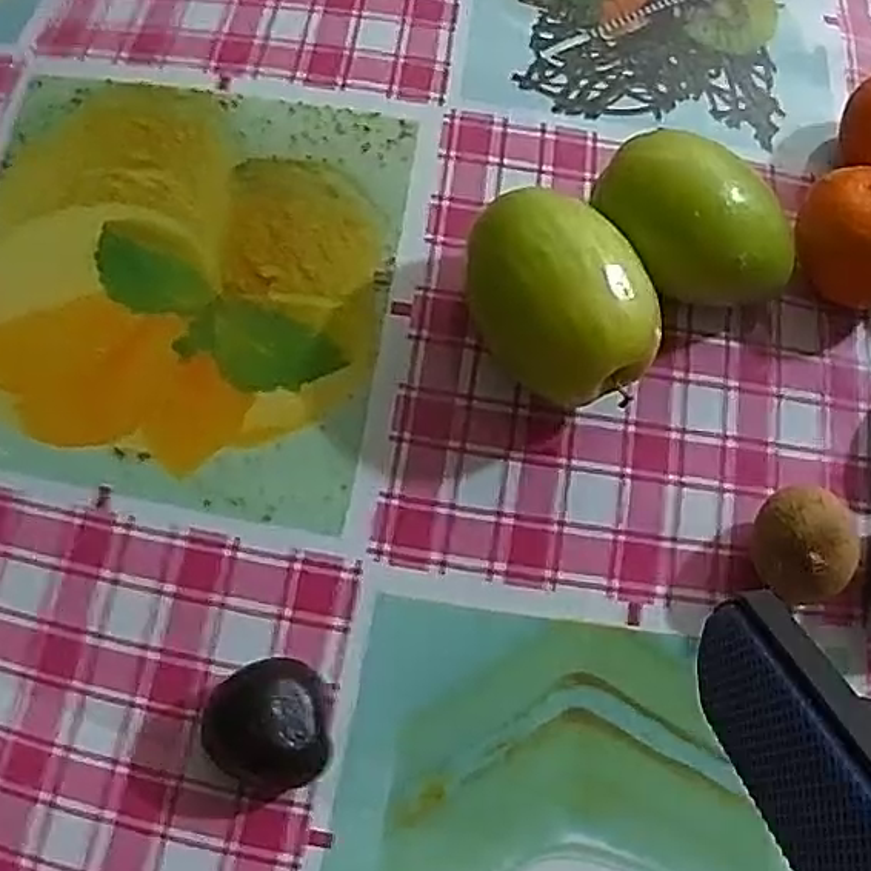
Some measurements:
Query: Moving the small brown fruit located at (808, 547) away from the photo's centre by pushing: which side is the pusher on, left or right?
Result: left
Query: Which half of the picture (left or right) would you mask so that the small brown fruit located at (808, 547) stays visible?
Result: left
